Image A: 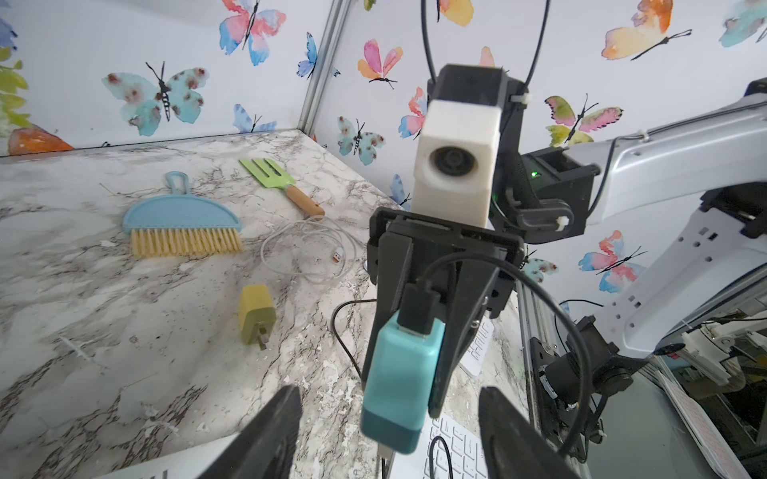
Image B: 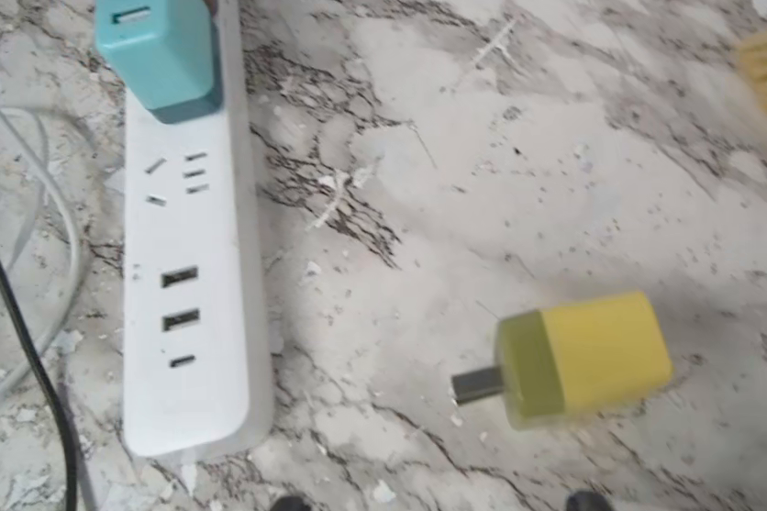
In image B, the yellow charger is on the right.
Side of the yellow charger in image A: left.
